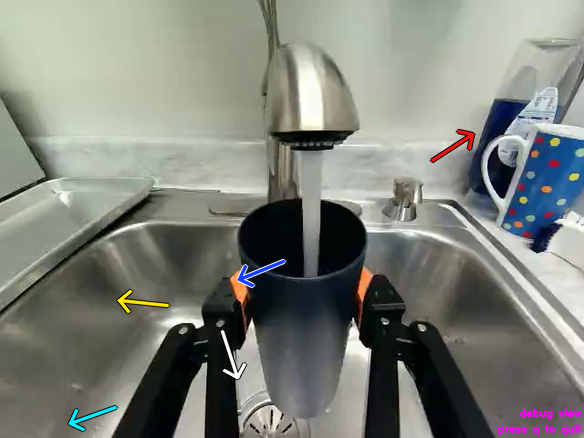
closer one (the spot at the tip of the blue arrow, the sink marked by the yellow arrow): spot at the tip of the blue arrow
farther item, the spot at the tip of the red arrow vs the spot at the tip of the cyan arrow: spot at the tip of the red arrow
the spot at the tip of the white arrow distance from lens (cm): 34.9
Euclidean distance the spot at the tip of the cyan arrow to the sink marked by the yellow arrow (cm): 15.3
